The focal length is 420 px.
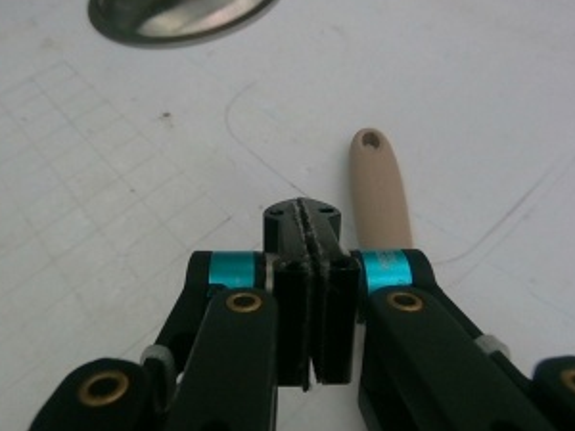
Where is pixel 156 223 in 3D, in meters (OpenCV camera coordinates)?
(-0.060, 0.003, 0.186)

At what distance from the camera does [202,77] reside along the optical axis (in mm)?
243

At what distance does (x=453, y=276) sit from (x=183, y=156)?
0.136 metres

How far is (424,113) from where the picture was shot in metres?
0.215

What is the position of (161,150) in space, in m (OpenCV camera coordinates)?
(-0.065, -0.034, 0.212)

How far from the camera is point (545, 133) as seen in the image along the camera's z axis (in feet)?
0.666

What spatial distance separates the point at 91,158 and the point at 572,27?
27.4cm

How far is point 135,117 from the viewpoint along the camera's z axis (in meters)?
0.227

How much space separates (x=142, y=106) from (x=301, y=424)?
18.4 cm

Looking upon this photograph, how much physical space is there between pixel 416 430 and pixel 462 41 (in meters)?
0.240

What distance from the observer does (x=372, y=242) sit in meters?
0.167

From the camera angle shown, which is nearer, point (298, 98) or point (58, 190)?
point (58, 190)

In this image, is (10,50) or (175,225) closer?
(175,225)

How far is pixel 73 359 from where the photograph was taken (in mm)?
153

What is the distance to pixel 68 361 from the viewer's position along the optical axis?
0.500ft

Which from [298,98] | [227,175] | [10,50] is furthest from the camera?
[10,50]

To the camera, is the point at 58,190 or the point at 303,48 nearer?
the point at 58,190

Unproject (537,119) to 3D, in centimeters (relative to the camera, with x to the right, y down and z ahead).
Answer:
(11.9, -4.6, 20.8)

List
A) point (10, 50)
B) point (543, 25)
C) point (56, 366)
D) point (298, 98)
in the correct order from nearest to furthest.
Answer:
1. point (56, 366)
2. point (298, 98)
3. point (543, 25)
4. point (10, 50)

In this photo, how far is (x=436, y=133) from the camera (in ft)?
0.680

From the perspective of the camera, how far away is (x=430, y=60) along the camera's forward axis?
23.8 centimetres

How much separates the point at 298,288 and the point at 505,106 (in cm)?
18.7

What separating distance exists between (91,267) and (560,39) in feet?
0.891
